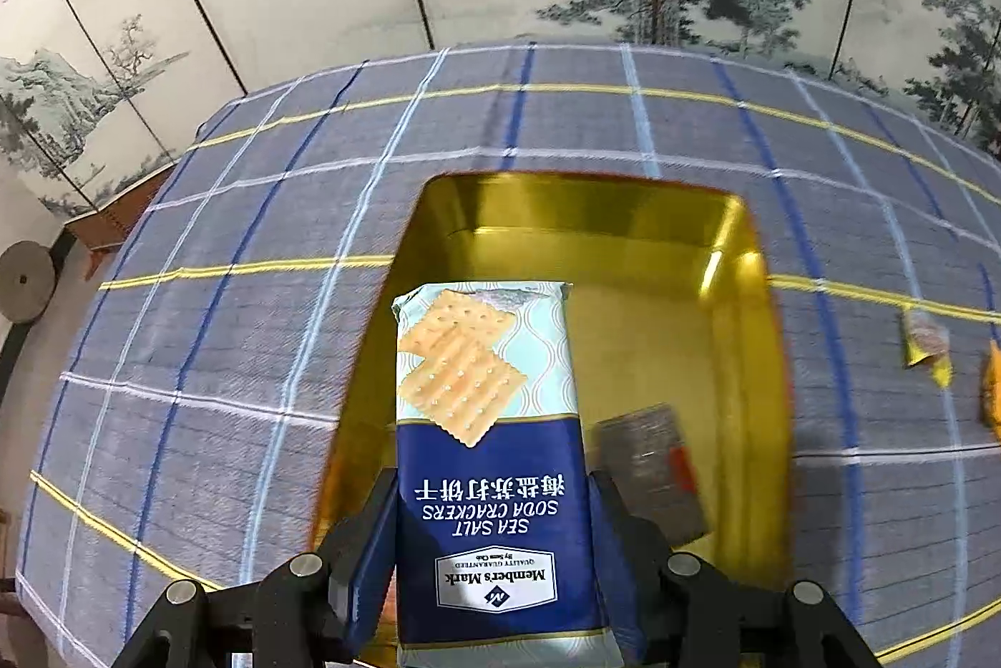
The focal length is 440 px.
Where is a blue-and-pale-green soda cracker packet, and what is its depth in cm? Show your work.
Position in the image: (496, 545)
Edge pixels: (398, 479), (586, 476)
Apparent size = √((586 - 398)² + (479 - 476)²) = 188 px
True size ≈ 4.8 cm
Depth = focal length · true size / apparent size = 440 · 4.8 / 188 = 11.2 cm
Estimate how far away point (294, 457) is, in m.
0.21
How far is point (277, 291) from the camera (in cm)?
27.2
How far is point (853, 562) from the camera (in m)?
0.15
